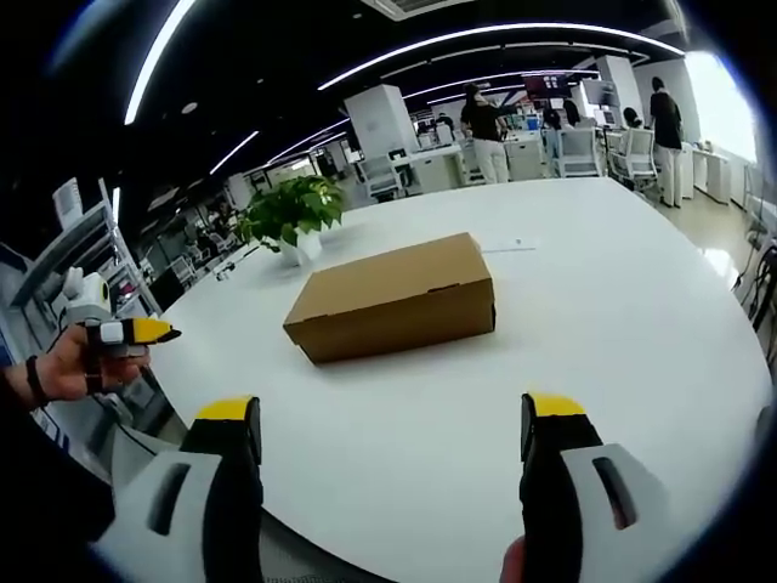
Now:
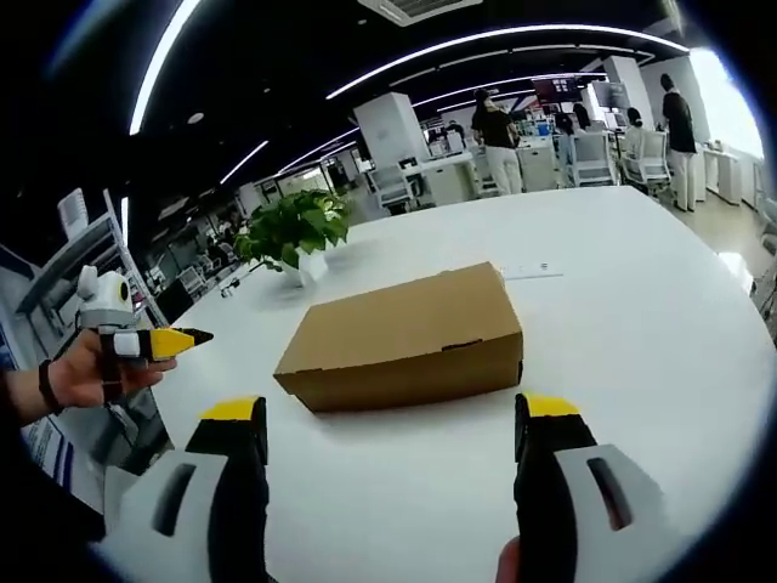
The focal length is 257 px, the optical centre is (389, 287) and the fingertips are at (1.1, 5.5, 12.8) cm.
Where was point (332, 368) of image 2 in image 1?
[335, 313]
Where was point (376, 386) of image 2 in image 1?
[372, 330]
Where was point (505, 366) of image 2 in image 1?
[480, 312]
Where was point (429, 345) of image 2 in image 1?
[416, 291]
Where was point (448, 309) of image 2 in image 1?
[432, 265]
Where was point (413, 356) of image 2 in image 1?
[403, 298]
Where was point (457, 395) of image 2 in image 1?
[440, 339]
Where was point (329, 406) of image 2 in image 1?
[329, 355]
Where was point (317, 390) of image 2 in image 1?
[320, 338]
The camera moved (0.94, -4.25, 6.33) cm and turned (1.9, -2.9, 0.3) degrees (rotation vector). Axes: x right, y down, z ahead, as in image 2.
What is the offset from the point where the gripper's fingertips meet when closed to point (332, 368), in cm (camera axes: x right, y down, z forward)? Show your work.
Match in image 1: (335, 313)
Lens distortion: too large to triangulate
Depth ≈ 26.6 cm
Right of the camera ≈ -6.3 cm
Down from the camera ≈ 8.9 cm
Offset = (right, down, depth) - fingertips = (-6.3, 8.9, 26.6) - (1.1, 5.5, 12.8) = (-7.4, 3.4, 13.8) cm
Is that point where the fingertips would close? no
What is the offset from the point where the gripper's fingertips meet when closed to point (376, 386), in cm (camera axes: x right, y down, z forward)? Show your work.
Match in image 1: (372, 330)
Lens distortion: too large to triangulate
Depth ≈ 27.5 cm
Right of the camera ≈ -1.4 cm
Down from the camera ≈ 11.3 cm
Offset = (right, down, depth) - fingertips = (-1.4, 11.3, 27.5) - (1.1, 5.5, 12.8) = (-2.5, 5.8, 14.7) cm
Is that point where the fingertips would close? no
